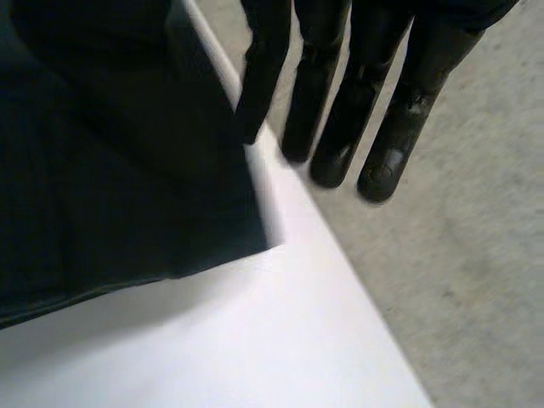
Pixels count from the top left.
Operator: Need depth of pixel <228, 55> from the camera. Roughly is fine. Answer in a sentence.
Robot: The distance from the camera to pixel <228, 55> is 24 in.
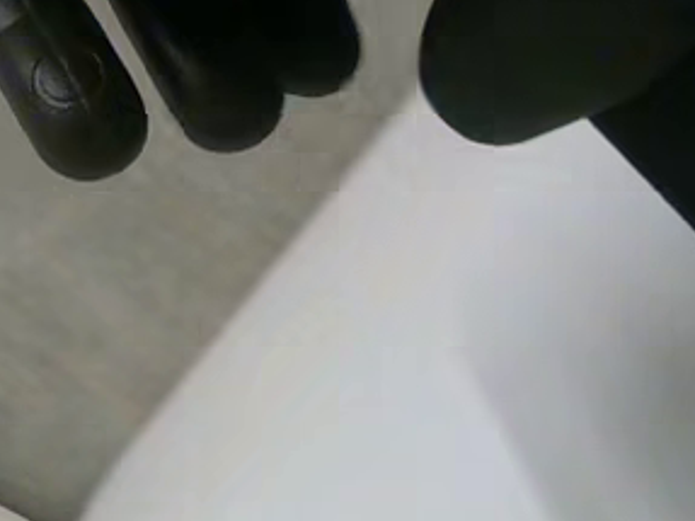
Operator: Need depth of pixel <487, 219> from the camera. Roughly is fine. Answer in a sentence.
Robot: The distance from the camera to pixel <487, 219> is 15 in.
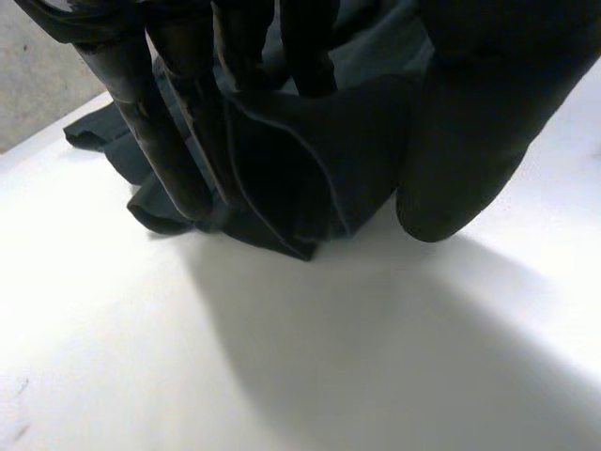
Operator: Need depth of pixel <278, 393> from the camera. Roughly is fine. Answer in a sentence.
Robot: The distance from the camera to pixel <278, 393> is 7 in.
